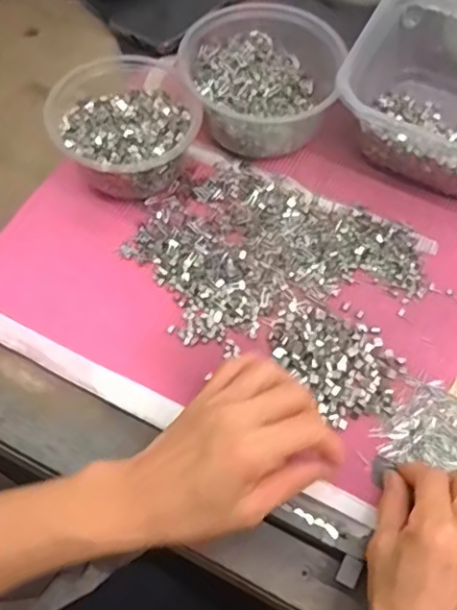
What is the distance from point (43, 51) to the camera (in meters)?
0.616

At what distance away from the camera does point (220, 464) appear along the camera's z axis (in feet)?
1.022

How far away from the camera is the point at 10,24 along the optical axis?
621 millimetres

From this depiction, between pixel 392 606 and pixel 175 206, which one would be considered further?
pixel 175 206

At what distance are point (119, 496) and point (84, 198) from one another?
0.264 m

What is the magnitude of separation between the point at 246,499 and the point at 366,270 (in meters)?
0.219

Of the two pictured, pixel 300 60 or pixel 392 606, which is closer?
pixel 392 606

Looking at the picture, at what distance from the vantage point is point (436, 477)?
34.7cm

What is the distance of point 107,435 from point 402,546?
0.216m

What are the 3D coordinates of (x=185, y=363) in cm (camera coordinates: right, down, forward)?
(-3.1, 4.3, 43.5)

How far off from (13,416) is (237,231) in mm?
218

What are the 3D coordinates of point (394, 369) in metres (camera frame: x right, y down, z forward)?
(0.121, 0.047, 0.430)

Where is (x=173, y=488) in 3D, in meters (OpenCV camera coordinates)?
(-0.029, 0.097, 0.314)

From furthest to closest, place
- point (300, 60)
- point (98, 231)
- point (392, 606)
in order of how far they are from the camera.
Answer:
point (300, 60), point (98, 231), point (392, 606)

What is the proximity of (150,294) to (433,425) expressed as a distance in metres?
0.230

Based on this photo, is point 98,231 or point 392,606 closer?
point 392,606

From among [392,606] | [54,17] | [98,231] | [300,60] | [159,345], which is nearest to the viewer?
[392,606]

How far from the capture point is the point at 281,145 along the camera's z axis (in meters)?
0.520

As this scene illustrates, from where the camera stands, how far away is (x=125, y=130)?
47.4 centimetres

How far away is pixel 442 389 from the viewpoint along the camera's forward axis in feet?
1.392

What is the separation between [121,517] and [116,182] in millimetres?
257

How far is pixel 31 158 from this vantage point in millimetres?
569

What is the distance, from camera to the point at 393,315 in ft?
1.487
